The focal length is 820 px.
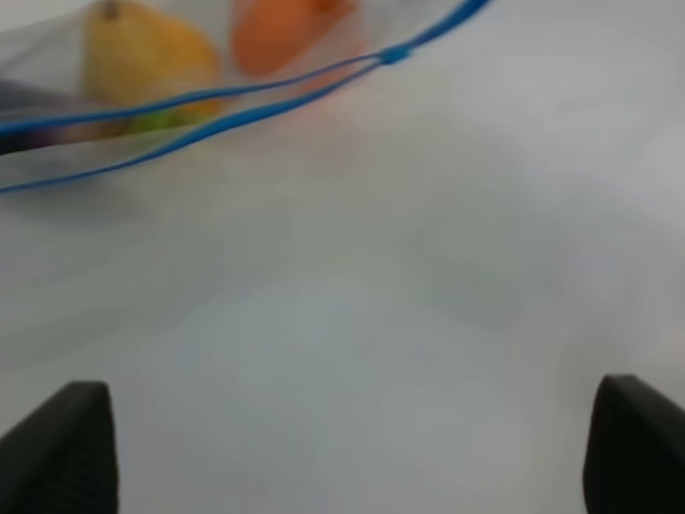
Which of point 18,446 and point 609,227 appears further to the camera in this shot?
point 609,227

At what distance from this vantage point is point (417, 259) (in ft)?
1.350

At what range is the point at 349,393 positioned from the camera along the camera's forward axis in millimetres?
371

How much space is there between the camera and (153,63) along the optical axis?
438 mm

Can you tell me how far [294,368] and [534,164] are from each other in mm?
172

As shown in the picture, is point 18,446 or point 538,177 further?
point 538,177

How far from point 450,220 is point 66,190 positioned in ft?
0.659

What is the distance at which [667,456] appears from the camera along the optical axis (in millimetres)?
100

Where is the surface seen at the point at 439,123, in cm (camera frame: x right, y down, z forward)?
(5.4, -7.4, 45.8)

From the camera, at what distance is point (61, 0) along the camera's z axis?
523mm

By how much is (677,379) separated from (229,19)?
1.030 feet

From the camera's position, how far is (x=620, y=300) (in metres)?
0.397

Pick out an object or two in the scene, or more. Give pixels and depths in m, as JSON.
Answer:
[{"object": "blue zipper strip", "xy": [230, 122], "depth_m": 0.458}]

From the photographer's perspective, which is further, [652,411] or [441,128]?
[441,128]

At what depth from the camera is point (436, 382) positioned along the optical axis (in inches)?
14.78

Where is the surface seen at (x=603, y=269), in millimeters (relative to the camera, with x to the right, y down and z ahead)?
(127, 6, 406)

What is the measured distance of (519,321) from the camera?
0.392m

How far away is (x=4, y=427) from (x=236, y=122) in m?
0.198
